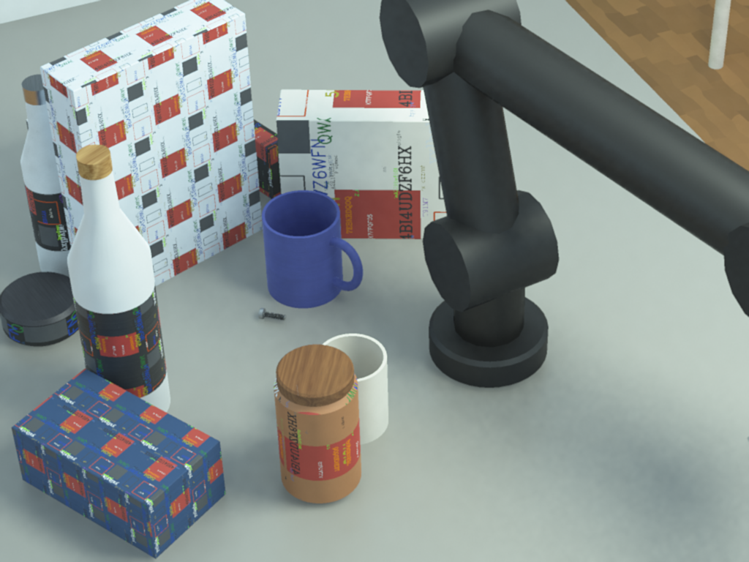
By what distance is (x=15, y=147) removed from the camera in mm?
2092

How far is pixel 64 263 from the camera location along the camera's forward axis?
6.202 ft

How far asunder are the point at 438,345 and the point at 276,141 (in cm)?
34.2

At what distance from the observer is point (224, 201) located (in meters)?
1.900

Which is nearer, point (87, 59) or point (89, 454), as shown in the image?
point (89, 454)

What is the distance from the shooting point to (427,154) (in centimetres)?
187.0

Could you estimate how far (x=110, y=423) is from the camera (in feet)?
5.375

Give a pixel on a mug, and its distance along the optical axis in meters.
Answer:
[307,257], 1.819 meters

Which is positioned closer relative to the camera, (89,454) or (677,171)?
(677,171)

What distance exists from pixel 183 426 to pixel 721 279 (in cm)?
60.6

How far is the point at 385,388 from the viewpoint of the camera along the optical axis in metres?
1.690

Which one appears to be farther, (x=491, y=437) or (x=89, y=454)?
(x=491, y=437)

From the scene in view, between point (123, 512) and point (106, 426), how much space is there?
0.086 meters

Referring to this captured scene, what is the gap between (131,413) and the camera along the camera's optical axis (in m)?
1.648

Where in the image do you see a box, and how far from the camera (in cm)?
(120, 462), 160.0 cm

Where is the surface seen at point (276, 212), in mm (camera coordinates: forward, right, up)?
(1863, -101, 71)

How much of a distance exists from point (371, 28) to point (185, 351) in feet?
2.064

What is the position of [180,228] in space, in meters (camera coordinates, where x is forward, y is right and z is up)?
(1.875, -0.203, 0.055)

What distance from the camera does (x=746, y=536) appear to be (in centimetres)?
160.9
